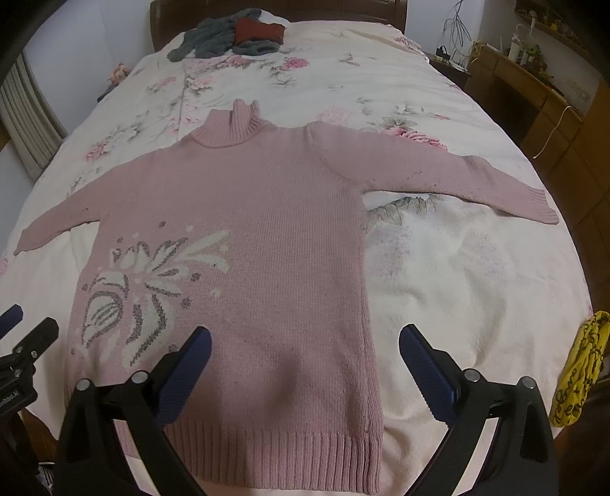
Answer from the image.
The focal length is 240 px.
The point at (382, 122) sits 38.9 centimetres from the camera.
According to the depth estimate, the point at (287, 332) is 22.0 centimetres from the camera.
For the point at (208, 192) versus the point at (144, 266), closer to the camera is the point at (144, 266).
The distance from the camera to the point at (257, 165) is 34.8 centimetres.
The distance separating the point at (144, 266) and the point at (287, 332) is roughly 21.0 centimetres.
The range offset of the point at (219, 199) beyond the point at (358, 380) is 12.8 centimetres.
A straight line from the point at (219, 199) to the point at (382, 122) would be 34.2 centimetres long.
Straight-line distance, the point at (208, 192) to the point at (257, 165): 8.8 centimetres.
